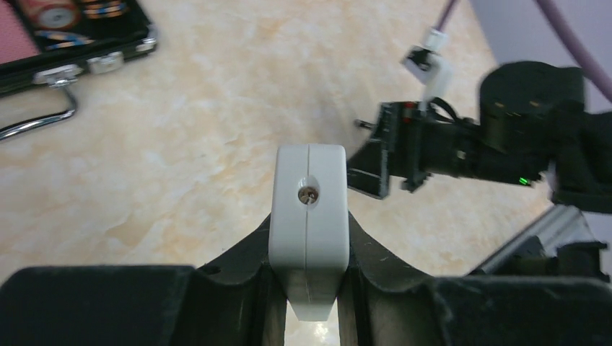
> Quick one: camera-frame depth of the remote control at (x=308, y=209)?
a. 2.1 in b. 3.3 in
b
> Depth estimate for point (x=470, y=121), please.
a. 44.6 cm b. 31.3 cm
b
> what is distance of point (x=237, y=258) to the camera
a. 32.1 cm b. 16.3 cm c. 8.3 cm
c
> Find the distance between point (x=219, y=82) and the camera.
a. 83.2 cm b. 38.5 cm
b
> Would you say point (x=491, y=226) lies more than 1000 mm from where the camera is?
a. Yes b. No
b
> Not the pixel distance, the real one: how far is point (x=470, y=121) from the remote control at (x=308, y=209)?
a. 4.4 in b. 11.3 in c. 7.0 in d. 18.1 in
b
